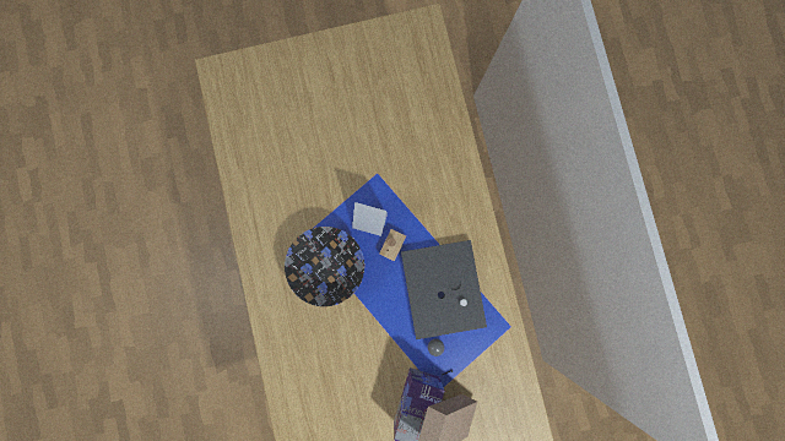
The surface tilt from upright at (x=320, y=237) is 45 degrees.
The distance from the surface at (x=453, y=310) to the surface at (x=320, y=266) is 33 cm.
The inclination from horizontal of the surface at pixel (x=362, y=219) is 61 degrees.
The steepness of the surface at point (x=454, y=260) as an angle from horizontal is 0 degrees.
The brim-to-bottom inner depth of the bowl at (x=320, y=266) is 5 cm.
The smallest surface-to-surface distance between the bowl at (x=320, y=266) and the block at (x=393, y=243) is 5 cm.
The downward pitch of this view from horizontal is 85 degrees.
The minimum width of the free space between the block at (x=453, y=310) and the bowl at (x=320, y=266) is 9 cm.
